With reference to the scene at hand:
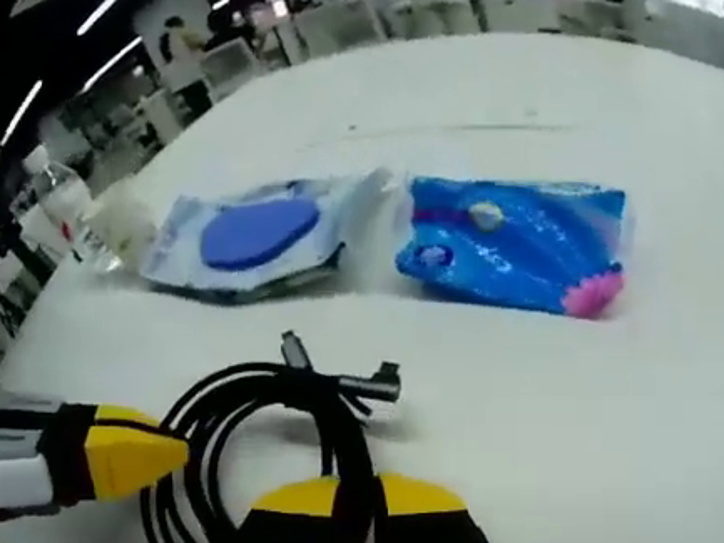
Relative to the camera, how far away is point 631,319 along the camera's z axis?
145 mm

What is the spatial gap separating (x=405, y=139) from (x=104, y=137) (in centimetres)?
527.3

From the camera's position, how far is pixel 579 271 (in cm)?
16.7

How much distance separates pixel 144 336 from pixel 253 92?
0.747 meters

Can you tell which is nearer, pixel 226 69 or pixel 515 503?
pixel 515 503

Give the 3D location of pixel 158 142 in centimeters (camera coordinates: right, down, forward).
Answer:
(-248.0, -166.2, 364.2)

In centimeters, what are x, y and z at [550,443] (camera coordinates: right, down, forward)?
(8.0, 7.0, 12.0)

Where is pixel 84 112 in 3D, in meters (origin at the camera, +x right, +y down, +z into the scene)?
(-3.808, -2.373, 3.435)

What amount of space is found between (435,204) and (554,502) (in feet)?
0.544

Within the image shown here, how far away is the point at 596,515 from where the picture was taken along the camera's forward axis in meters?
0.092

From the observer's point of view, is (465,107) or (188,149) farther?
(188,149)

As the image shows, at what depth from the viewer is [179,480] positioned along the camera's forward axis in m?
0.146

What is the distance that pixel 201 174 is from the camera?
1.465ft

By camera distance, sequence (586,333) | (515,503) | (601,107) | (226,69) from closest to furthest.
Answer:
(515,503) < (586,333) < (601,107) < (226,69)

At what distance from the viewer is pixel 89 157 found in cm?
369.7

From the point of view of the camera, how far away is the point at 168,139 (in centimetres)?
349.9

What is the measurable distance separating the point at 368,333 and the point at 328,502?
11.3 centimetres

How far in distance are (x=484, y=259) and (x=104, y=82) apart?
5540 millimetres

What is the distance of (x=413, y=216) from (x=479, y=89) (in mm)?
306

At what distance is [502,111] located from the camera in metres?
0.337

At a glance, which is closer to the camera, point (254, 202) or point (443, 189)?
point (443, 189)

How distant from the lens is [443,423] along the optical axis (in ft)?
0.463

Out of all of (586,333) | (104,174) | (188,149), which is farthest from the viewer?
(104,174)
